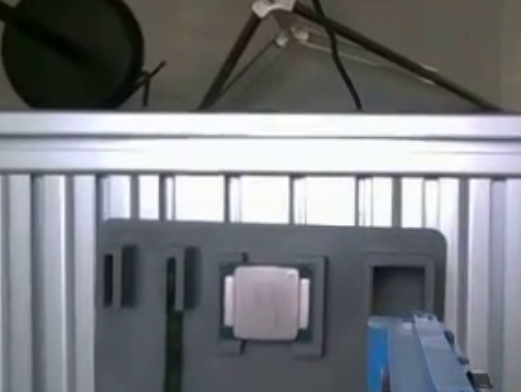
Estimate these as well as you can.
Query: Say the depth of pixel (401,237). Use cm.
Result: 42.2 cm
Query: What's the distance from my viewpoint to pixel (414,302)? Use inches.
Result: 16.4 in
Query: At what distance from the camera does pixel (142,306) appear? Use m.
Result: 0.439 m
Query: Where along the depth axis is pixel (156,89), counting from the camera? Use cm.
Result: 128.9 cm
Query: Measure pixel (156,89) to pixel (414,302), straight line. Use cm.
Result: 94.2 cm
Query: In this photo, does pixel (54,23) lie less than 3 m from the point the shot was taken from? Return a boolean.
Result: true
